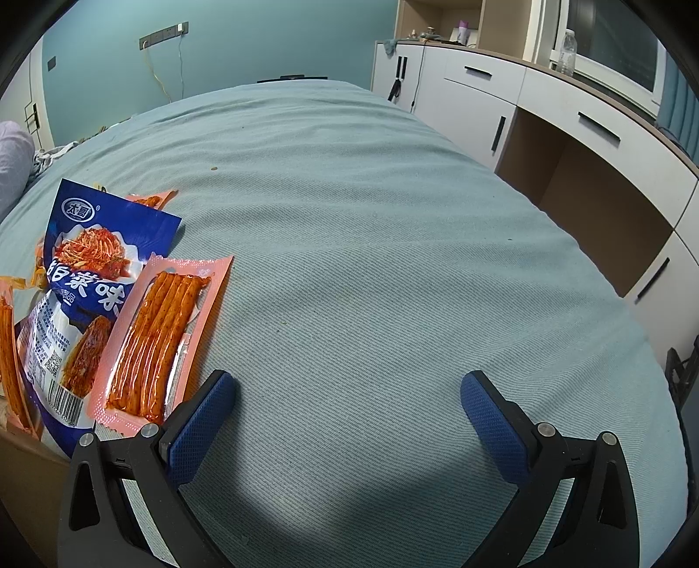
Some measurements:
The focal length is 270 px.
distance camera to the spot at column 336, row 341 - 11.0 centimetres
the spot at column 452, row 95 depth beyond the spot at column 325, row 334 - 72.6 centimetres
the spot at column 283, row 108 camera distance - 35.1 centimetres
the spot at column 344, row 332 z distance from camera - 11.3 centimetres
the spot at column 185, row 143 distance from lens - 25.9 centimetres
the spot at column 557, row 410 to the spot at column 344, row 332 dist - 10.8 centimetres
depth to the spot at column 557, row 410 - 8.9 centimetres
